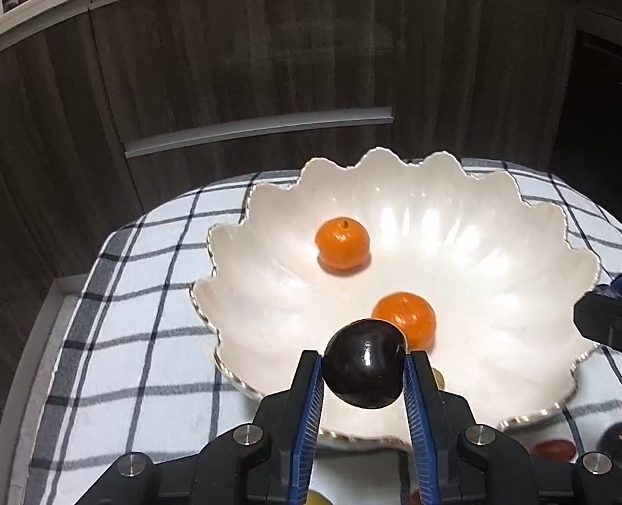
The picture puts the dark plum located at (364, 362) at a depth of 11.1 cm.
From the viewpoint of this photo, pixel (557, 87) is 69.5 cm away.
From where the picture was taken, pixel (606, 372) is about 21.9 cm away.
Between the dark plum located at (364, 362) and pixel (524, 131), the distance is 89.6 cm.
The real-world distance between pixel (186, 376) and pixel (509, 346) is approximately 23.6 cm.
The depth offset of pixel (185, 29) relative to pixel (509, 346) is 37.3 cm.
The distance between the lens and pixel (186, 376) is 26.7 cm.
